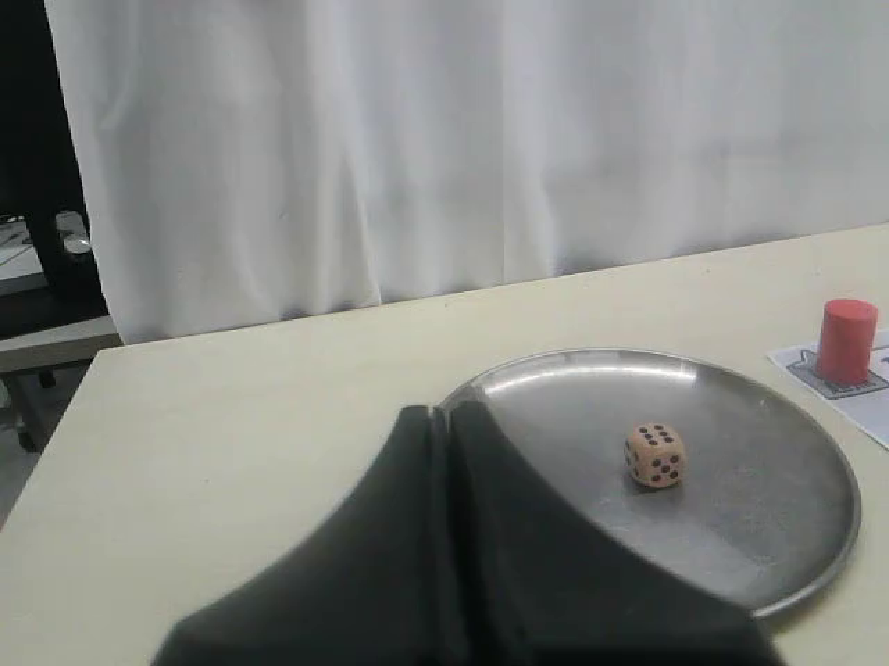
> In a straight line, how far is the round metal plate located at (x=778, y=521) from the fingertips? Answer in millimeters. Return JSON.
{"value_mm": 328}
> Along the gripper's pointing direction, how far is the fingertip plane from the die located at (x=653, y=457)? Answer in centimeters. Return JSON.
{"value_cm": 24.2}
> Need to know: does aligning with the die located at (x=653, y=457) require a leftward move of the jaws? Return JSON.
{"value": false}
